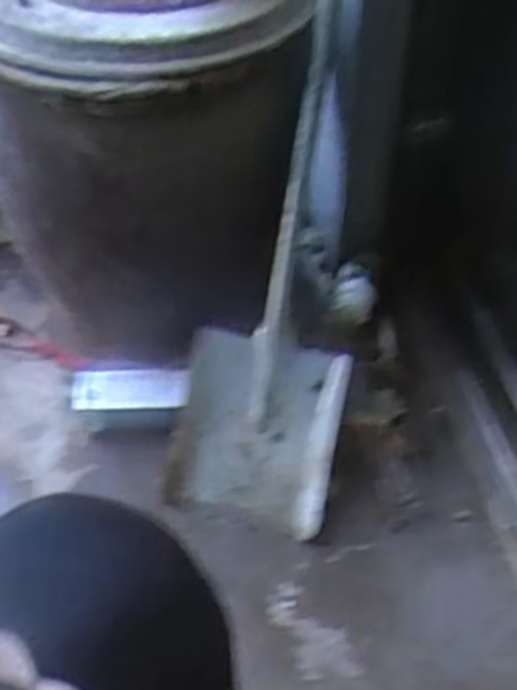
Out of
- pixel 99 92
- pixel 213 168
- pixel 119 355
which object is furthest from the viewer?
pixel 119 355

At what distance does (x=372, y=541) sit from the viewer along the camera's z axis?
79.7 centimetres

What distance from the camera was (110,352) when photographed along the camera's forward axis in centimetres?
88.3

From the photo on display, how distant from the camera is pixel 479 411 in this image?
2.710 feet

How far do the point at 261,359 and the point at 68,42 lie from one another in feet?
1.049

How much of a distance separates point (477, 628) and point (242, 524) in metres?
0.223

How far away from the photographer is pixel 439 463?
82.3 cm

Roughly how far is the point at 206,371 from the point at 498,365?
0.274m

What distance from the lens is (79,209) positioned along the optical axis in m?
0.743

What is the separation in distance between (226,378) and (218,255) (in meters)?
0.125

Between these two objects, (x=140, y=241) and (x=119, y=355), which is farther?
(x=119, y=355)

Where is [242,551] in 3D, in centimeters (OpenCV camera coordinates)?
(-1.4, 18.7, 79.3)

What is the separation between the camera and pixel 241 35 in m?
0.653

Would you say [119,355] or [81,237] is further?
[119,355]

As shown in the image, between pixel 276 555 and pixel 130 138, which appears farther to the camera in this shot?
pixel 276 555

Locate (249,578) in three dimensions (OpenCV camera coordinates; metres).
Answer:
(-0.008, 0.208, 0.779)

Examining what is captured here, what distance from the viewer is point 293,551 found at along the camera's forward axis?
31.06 inches

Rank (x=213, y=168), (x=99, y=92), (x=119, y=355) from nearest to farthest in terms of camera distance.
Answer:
(x=99, y=92) < (x=213, y=168) < (x=119, y=355)

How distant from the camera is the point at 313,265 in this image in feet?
3.233

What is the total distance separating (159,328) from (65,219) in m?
0.138

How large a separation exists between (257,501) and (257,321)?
0.166 meters

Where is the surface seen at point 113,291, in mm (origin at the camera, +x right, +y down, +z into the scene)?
(-134, -49, 814)

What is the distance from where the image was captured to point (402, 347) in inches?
35.49
